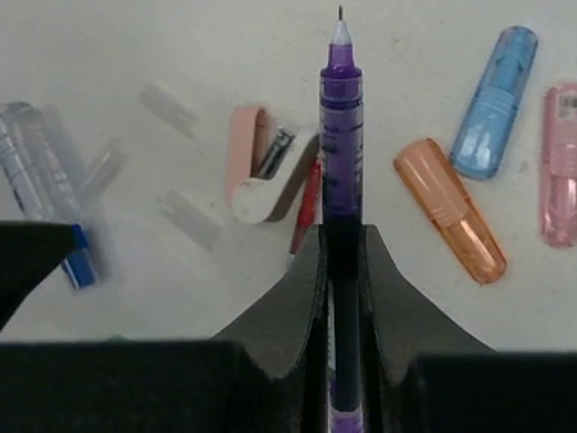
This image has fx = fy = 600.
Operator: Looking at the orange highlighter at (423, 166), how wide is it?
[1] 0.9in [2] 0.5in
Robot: 1
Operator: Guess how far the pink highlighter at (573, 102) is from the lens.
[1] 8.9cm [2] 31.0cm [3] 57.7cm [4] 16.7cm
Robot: 2
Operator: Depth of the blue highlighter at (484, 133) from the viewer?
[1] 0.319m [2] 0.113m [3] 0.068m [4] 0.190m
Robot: 1
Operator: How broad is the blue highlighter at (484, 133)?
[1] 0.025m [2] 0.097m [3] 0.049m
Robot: 1
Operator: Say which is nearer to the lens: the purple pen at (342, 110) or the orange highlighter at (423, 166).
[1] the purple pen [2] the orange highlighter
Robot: 1
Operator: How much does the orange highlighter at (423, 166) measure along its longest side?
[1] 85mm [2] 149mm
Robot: 1
